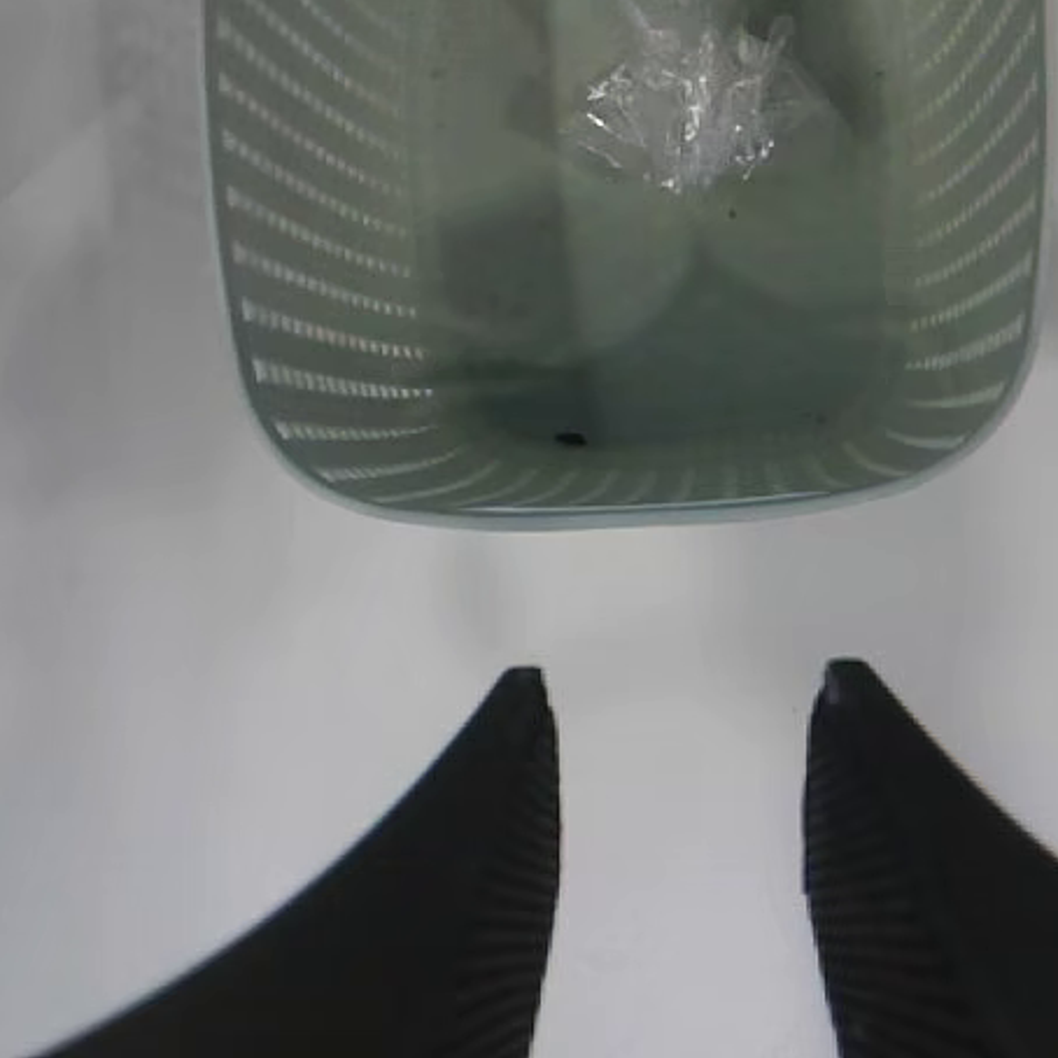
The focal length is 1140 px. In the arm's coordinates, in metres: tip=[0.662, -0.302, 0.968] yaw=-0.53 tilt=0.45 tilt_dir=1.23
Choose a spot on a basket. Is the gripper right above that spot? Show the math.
Basket: at (637, 499)
Spot straight below the gripper: (723, 566)
Gap right in the picture: about -0.014 m
Gap up in the picture: about 0.018 m
Picture right, in the arm's axes = (cos(yaw), sin(yaw)) = (cos(-0.53), sin(-0.53)) = (0.863, -0.506)
Picture up, in the arm's axes = (-sin(yaw), cos(yaw)) = (0.506, 0.863)
Move = gap right * picture right + gap up * picture up = -0.014 * (0.863, -0.506) + 0.018 * (0.506, 0.863) = (-0.003, 0.023) m
Target = tip + move = (0.662, -0.302) + (-0.003, 0.023) = (0.659, -0.279) m
Length of the move = sqrt((-0.003)^2 + 0.023^2) = 0.023 m
Lined up (within 0.02 m)? 0.023 >= 0.02, so no
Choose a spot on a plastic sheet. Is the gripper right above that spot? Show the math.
Plastic sheet: at (681, 94)
Spot straight below the gripper: (723, 566)
Gap right in the picture: about -0.008 m
Gap up in the picture: about 0.110 m
Picture right, in the arm's axes = (cos(yaw), sin(yaw)) = (cos(-0.53), sin(-0.53)) = (0.863, -0.506)
Picture up, in the arm's axes = (-sin(yaw), cos(yaw)) = (0.506, 0.863)
Move = gap right * picture right + gap up * picture up = -0.008 * (0.863, -0.506) + 0.110 * (0.506, 0.863) = (0.049, 0.099) m
Target = tip + move = (0.662, -0.302) + (0.049, 0.099) = (0.711, -0.203) m
Length of the move = sqrt(0.049^2 + 0.099^2) = 0.110 m
Lined up (within 0.02 m)? 0.110 >= 0.02, so no
